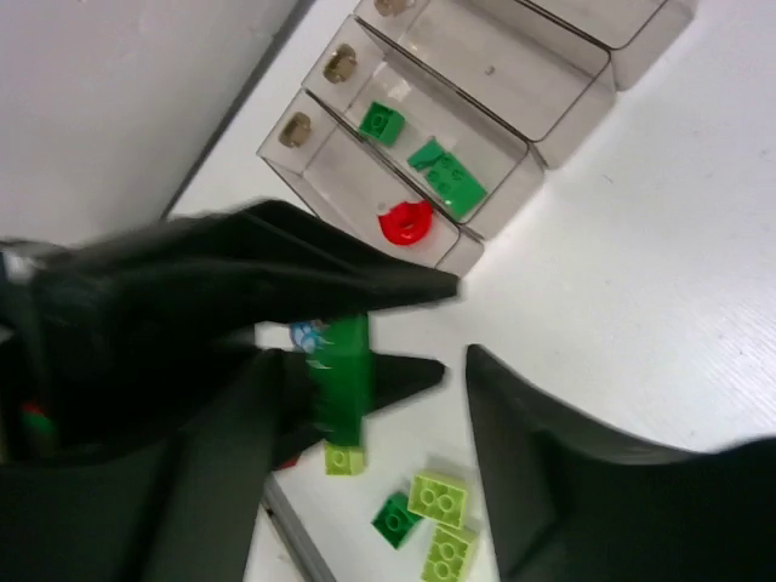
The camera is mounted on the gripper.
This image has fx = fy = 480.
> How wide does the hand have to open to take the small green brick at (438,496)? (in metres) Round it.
0.05
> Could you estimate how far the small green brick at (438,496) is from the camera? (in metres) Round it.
0.39
